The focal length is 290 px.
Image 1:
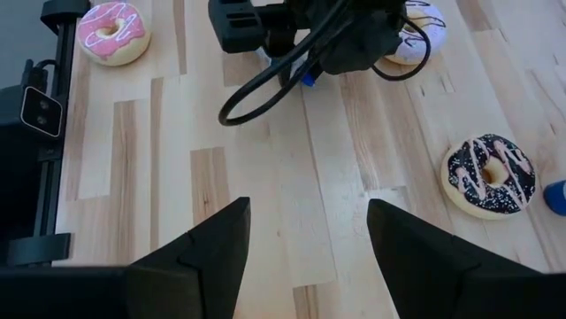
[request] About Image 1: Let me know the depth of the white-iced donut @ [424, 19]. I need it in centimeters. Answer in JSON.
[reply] {"result_cm": 32.7}
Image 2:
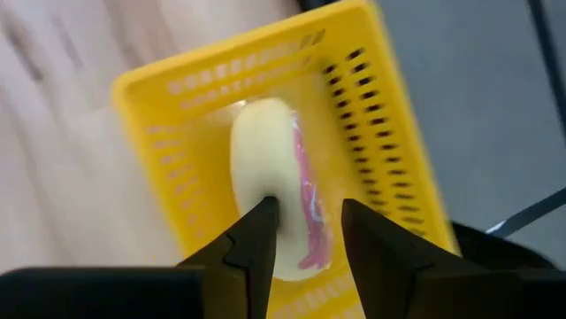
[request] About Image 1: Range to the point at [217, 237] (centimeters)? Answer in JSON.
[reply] {"result_cm": 7.2}
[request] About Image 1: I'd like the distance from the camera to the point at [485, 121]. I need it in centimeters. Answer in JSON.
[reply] {"result_cm": 31.8}
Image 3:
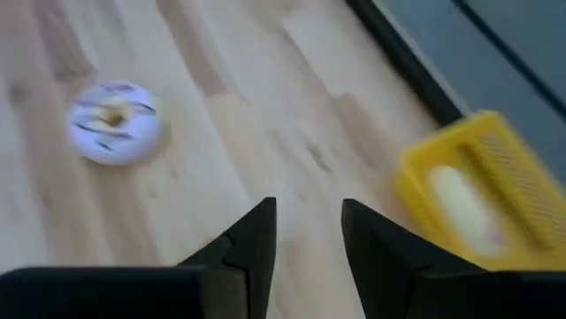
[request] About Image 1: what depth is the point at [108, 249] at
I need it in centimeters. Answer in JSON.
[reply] {"result_cm": 28.4}
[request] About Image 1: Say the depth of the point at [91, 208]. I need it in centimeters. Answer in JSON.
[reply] {"result_cm": 29.7}
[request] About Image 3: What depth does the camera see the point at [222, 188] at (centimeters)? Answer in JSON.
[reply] {"result_cm": 27.9}
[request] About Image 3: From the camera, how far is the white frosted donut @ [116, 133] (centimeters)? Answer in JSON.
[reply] {"result_cm": 25.8}
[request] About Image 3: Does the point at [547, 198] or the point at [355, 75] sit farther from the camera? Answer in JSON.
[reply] {"result": "point at [355, 75]"}
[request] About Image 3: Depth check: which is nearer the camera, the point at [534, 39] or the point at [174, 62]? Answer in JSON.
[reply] {"result": "point at [174, 62]"}
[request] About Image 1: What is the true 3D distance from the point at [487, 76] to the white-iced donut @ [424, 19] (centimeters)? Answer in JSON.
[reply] {"result_cm": 10.2}
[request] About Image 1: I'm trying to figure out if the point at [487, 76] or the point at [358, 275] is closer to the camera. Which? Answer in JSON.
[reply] {"result": "point at [358, 275]"}
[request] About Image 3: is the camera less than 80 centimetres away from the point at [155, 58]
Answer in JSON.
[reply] {"result": true}
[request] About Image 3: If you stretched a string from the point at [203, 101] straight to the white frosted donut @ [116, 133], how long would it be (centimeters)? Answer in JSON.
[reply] {"result_cm": 9.3}
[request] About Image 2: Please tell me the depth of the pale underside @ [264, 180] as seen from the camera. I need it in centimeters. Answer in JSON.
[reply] {"result_cm": 11.3}
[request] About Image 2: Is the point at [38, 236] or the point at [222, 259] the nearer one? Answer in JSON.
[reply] {"result": "point at [222, 259]"}
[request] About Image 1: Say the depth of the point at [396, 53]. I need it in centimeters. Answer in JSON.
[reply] {"result_cm": 32.4}
